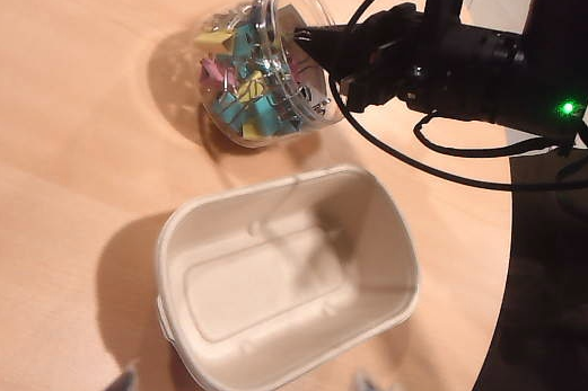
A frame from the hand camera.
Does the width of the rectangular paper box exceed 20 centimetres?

No.

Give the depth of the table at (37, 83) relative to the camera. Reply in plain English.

The table appears at a camera distance of 32 centimetres.

